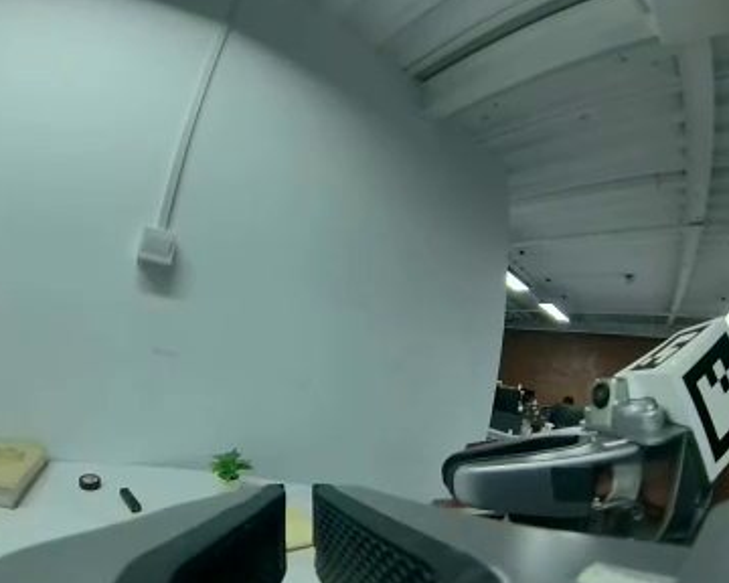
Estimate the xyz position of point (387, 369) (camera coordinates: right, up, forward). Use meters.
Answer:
(0.099, -0.311, 1.213)

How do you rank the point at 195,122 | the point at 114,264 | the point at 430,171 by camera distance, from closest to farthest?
the point at 114,264
the point at 195,122
the point at 430,171

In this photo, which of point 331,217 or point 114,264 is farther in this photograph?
point 331,217

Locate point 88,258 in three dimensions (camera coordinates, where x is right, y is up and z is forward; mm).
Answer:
(-649, 107, 555)

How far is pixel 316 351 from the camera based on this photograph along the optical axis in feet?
3.239

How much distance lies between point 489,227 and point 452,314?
69.7 cm

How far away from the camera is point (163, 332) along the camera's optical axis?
66.6cm

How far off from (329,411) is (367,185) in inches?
34.29

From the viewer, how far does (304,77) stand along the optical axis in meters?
1.045

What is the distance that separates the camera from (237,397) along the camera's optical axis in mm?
787

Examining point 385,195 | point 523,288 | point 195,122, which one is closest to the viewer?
point 195,122

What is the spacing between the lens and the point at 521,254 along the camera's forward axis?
11.661ft

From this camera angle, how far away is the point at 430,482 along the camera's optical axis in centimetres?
140.6

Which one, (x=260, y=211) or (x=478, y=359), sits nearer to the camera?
(x=260, y=211)

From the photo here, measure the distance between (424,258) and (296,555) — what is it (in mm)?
1236

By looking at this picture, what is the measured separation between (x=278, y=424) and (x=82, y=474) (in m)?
0.575

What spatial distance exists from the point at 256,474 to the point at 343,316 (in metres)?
0.607

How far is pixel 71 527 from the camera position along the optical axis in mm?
274

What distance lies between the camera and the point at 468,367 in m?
1.659

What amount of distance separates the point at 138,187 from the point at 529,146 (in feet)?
7.346

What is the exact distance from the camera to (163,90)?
0.697m

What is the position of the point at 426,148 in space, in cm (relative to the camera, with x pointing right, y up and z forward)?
(31.8, 71.1, 151.2)

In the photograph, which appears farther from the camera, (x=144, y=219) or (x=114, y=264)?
(x=144, y=219)
